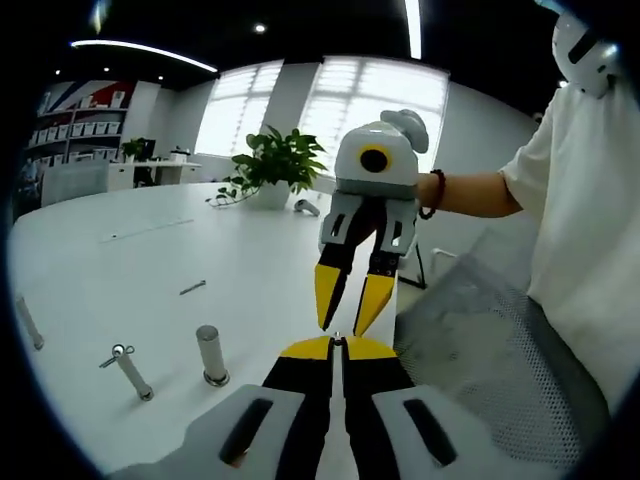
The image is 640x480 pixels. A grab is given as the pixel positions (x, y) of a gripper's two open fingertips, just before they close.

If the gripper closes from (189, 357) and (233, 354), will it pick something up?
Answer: Yes

